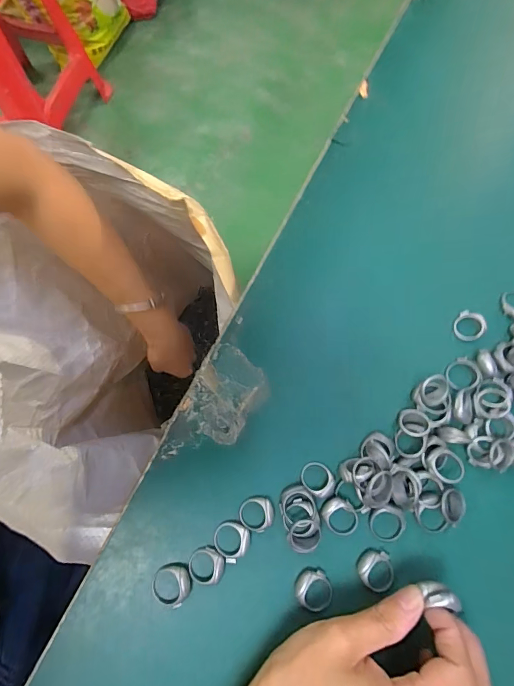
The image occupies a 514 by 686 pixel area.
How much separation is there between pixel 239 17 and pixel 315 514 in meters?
1.791

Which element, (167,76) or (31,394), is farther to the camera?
(167,76)

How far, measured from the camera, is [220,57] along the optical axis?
134.7 cm

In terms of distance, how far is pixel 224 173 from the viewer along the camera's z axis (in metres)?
1.187

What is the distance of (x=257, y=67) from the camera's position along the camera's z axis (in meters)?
1.339

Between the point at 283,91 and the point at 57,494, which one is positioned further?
the point at 283,91

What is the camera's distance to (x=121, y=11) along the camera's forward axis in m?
1.232

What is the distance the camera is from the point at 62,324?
422 millimetres

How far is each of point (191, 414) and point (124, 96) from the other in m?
1.477

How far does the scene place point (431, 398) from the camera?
0.909ft

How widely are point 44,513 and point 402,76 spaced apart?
1.799ft

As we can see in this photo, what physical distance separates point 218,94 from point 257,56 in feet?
0.747

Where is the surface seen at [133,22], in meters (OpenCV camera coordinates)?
(-0.471, -1.216, 1.352)

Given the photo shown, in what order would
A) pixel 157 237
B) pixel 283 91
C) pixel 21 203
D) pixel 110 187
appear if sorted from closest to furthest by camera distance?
1. pixel 21 203
2. pixel 110 187
3. pixel 157 237
4. pixel 283 91

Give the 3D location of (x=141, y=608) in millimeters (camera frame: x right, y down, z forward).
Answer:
(-75, 170, 248)

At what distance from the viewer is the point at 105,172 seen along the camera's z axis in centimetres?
39.2

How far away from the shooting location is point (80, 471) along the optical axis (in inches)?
14.94

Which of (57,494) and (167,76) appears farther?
(167,76)

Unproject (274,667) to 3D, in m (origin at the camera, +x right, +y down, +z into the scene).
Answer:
(0.009, 0.174, 0.211)

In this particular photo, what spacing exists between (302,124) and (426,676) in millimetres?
1324

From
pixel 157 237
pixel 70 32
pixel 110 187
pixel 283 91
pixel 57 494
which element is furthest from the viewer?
pixel 283 91

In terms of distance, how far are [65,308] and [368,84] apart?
0.402 metres

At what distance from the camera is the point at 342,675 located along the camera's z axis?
0.202 metres
